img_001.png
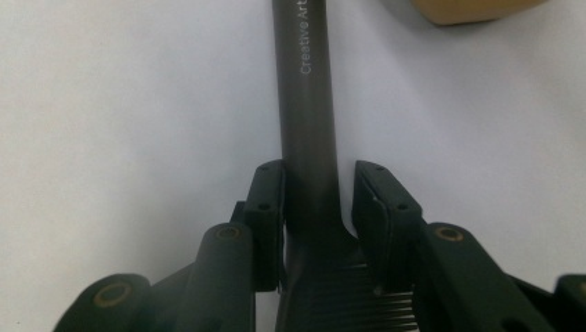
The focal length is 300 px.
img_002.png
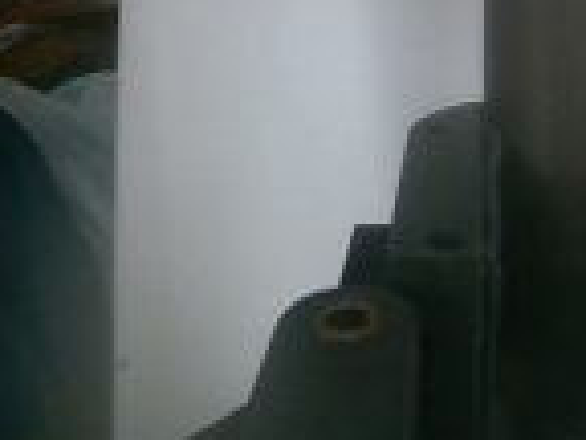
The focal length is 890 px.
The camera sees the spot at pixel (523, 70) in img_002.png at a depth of 8cm.
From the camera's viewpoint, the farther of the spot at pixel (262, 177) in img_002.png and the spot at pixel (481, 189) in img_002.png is the spot at pixel (262, 177) in img_002.png.
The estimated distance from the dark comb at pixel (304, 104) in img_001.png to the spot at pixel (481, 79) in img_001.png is 7cm.
